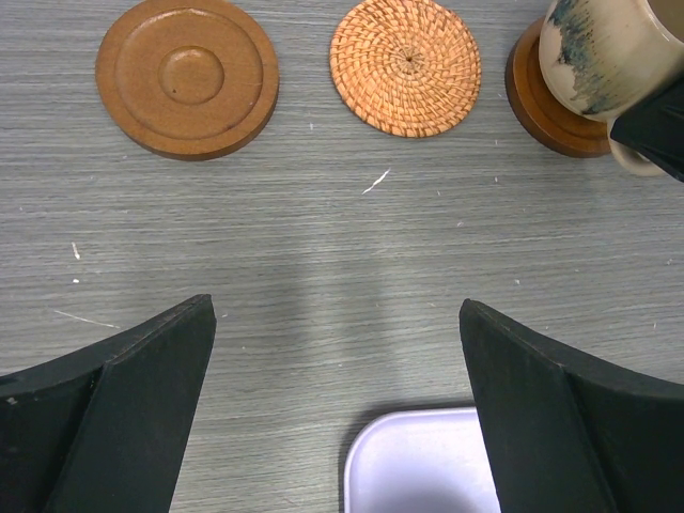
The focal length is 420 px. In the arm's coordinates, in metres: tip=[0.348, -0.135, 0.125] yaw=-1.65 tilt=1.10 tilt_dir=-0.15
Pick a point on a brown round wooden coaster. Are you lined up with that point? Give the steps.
Brown round wooden coaster: pixel (186, 68)
Where the gripper would land if it went straight down: (312, 322)
Gap right in the picture ≈ -0.086 m
Gap up in the picture ≈ 0.156 m
Picture right, in the arm's axes = (cos(yaw), sin(yaw)) = (cos(-1.65), sin(-1.65)) = (-0.079, -0.997)
Picture up, in the arm's axes = (-sin(yaw), cos(yaw)) = (0.997, -0.079)
Move = gap right × picture right + gap up × picture up = -0.086 × (-0.079, -0.997) + 0.156 × (0.997, -0.079) = (0.162, 0.073) m
Target = tip + move = (0.348, -0.135) + (0.162, 0.073) = (0.510, -0.062) m
Distance to move = √(0.162² + 0.073²) = 0.178 m
Lined up (within 0.02 m)? 0.178 ≥ 0.02, so no
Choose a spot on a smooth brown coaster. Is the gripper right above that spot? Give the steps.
Smooth brown coaster: pixel (566, 133)
Where the gripper would land if it went straight down: (312, 322)
Gap right in the picture ≈ 0.170 m
Gap up in the picture ≈ 0.131 m
Picture right, in the arm's axes = (cos(yaw), sin(yaw)) = (cos(-1.65), sin(-1.65)) = (-0.079, -0.997)
Picture up, in the arm's axes = (-sin(yaw), cos(yaw)) = (0.997, -0.079)
Move = gap right × picture right + gap up × picture up = 0.170 × (-0.079, -0.997) + 0.131 × (0.997, -0.079) = (0.117, -0.180) m
Target = tip + move = (0.348, -0.135) + (0.117, -0.180) = (0.465, -0.315) m
Distance to move = √(0.117² + (-0.180)²) = 0.215 m
Lined up (within 0.02 m)? 0.215 ≥ 0.02, so no
